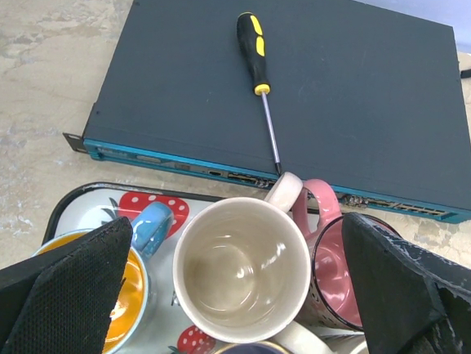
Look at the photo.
Q: Which answer, left or right, is the true side of the gripper where the orange-inside cup at pixel (128,309) sits in the camera view?
A: left
Q: If each object's y is its pixel distance from the top edge of the image, which is nearer zero, the orange-inside cup at pixel (128,309) or the blue-handled cup at pixel (152,223)?
A: the blue-handled cup
